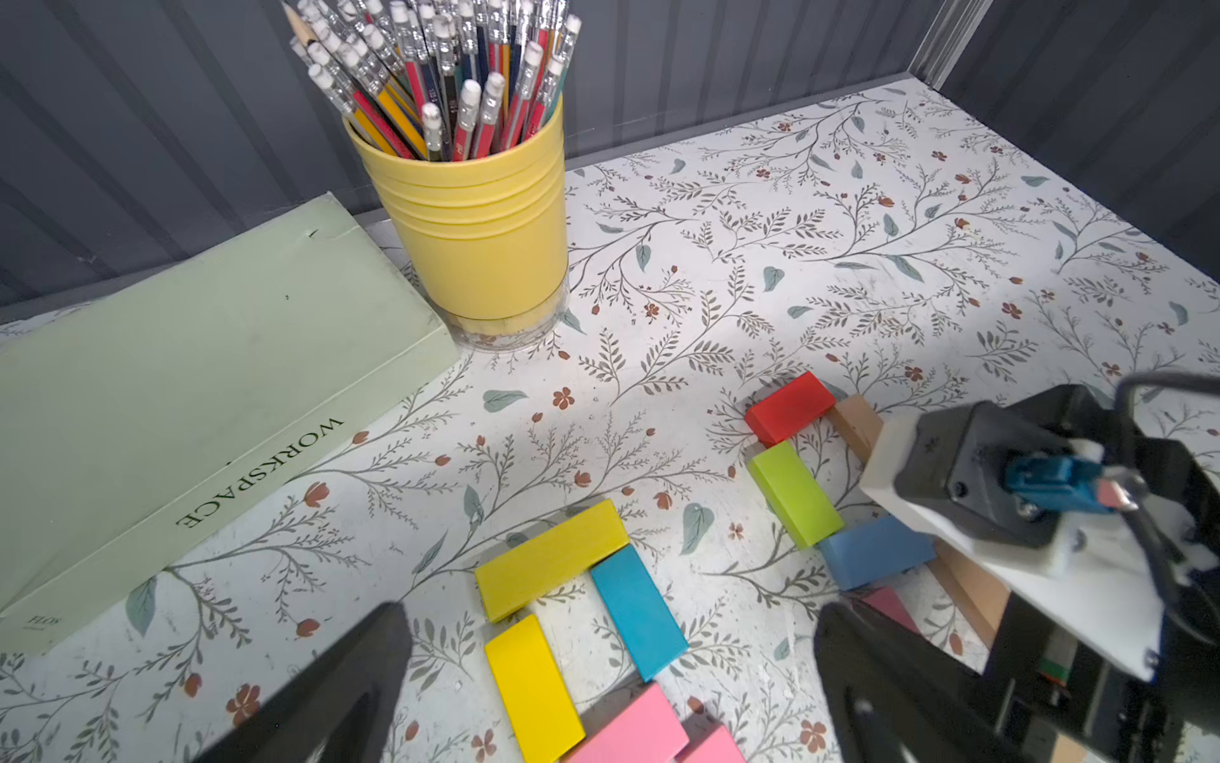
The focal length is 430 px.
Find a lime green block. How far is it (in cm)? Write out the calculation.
Location: (802, 507)
Edges: (772, 510), (816, 481)
Size in pixels = √((816 − 772)² + (510 − 481)²) = 53 px
True size ≈ 3.4 cm
Distance = focal length × true size / size in pixels = 430 × 3.4 / 53 = 27.6 cm
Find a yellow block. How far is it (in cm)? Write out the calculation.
Location: (548, 560)
Edges: (482, 597), (621, 523)
Size in pixels = √((621 − 482)² + (597 − 523)²) = 157 px
True size ≈ 8.9 cm
Distance = focal length × true size / size in pixels = 430 × 8.9 / 157 = 24.4 cm
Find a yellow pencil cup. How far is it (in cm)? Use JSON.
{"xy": [480, 218], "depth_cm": 22.9}
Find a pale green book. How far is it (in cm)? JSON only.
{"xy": [184, 393], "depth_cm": 26.7}
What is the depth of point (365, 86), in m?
0.196
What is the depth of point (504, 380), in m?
0.327
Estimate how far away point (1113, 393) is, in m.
0.337
